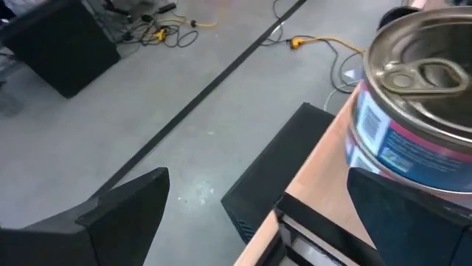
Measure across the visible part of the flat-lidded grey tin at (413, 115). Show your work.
True size ~ 8.1 cm
Endpoints: (413, 14), (413, 179)
Size in the image = 179 - 14 = 165 px
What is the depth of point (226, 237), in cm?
111.7
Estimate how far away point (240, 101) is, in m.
1.59
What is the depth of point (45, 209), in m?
1.42
